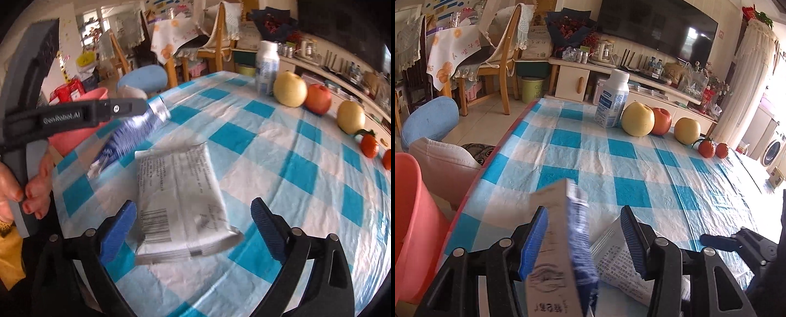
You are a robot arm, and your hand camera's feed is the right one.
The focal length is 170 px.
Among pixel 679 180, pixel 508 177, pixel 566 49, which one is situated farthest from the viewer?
pixel 566 49

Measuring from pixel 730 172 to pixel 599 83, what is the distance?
1.134 meters

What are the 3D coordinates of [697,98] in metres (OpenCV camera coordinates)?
(1.058, -0.613, 1.357)

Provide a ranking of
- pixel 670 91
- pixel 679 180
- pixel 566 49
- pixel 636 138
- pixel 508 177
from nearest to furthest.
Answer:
pixel 508 177 < pixel 679 180 < pixel 636 138 < pixel 566 49 < pixel 670 91

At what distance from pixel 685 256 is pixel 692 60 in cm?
195.7

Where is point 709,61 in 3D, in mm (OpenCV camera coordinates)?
(1320, -1098, 1287)

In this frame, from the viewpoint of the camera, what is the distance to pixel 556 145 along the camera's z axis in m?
0.297

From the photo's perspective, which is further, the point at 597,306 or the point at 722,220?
the point at 722,220

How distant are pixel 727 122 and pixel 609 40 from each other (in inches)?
58.57

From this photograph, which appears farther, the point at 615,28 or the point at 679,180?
the point at 615,28

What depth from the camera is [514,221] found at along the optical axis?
169mm

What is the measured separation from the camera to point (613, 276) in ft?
0.450

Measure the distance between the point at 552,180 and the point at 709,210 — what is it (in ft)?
0.946

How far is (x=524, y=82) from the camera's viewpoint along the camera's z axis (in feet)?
4.266

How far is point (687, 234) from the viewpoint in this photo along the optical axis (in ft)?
0.666

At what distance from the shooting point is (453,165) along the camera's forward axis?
0.672 ft

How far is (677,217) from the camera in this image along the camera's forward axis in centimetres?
22.6

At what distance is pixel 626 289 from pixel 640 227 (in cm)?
9.9

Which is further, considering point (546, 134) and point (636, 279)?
point (546, 134)

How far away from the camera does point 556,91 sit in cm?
132.0

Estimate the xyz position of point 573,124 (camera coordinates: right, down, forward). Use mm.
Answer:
(-37, -76, 370)

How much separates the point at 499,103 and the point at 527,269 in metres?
1.664

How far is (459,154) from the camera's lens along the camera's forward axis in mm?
212
